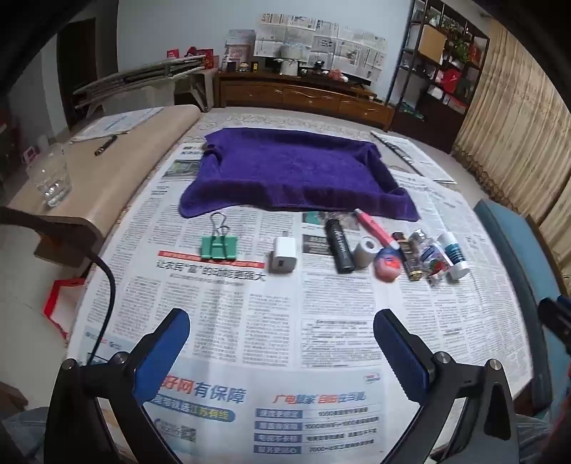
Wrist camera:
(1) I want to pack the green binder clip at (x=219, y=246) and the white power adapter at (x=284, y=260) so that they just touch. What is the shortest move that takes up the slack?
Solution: about 4 centimeters
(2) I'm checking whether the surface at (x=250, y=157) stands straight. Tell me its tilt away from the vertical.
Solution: about 90°
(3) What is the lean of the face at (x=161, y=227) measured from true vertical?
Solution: about 90°
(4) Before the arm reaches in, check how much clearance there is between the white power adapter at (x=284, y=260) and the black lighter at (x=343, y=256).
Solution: about 5 centimeters
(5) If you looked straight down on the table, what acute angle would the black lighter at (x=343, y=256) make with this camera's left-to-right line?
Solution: about 81°
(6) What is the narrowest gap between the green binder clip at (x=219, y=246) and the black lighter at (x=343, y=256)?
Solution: about 12 centimeters
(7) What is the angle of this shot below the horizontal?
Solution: about 47°
